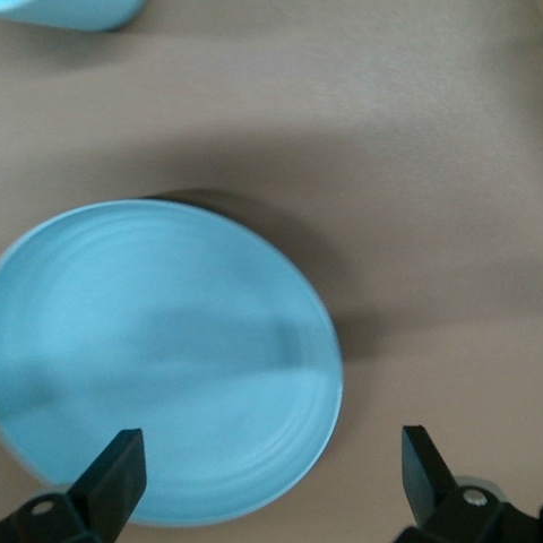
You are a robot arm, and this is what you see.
- the blue plate @ (155, 362) L-R distance from jaws: 7.6 centimeters to the left
- forward gap from the gripper tips along the tool axis to the blue plate @ (155, 362): 9.5 centimeters
